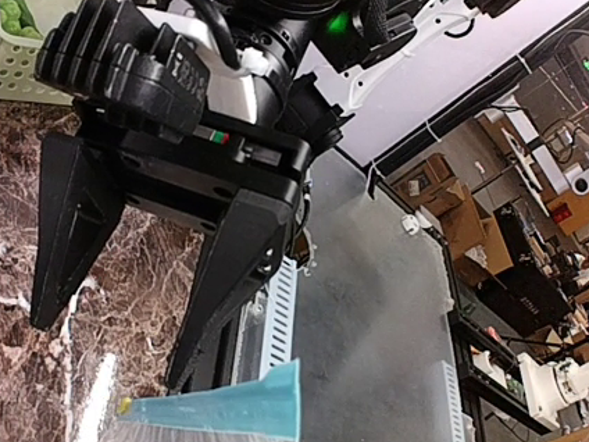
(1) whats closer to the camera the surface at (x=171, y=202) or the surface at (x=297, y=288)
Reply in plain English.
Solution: Of the surface at (x=171, y=202) and the surface at (x=297, y=288), the camera is closer to the surface at (x=171, y=202).
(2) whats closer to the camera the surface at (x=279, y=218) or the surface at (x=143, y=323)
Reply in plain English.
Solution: Of the surface at (x=279, y=218) and the surface at (x=143, y=323), the camera is closer to the surface at (x=279, y=218).
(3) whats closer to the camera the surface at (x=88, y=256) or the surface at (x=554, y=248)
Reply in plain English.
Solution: Of the surface at (x=88, y=256) and the surface at (x=554, y=248), the camera is closer to the surface at (x=88, y=256).
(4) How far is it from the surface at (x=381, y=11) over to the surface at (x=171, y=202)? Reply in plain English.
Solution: The distance from the surface at (x=381, y=11) to the surface at (x=171, y=202) is 14.4 cm.
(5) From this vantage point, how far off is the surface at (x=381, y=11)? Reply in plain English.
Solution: The surface at (x=381, y=11) has a depth from the camera of 22.9 cm.
